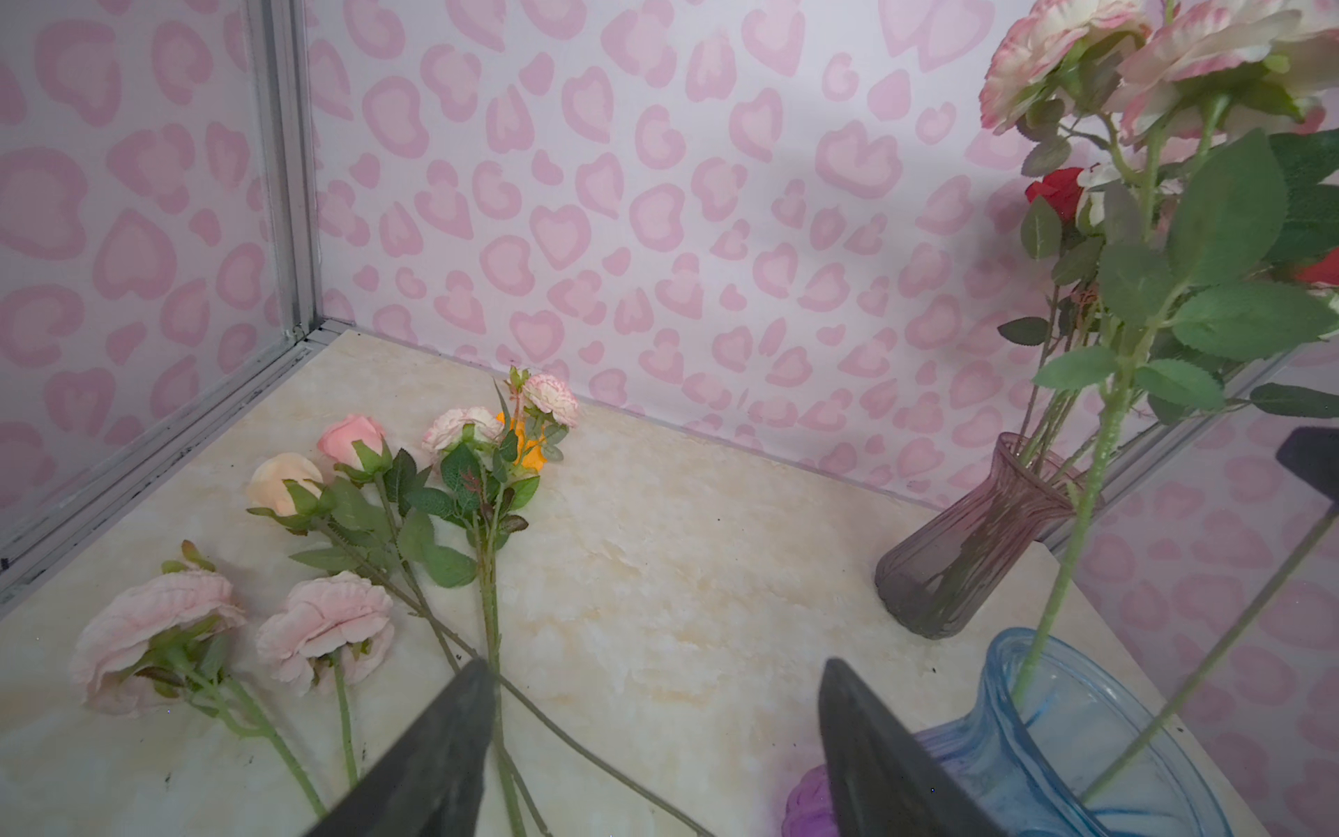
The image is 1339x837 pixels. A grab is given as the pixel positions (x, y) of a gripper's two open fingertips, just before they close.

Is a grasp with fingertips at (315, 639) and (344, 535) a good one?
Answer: No

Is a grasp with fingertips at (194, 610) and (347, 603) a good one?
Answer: No

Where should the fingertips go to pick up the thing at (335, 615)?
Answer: [[250, 653], [402, 634]]

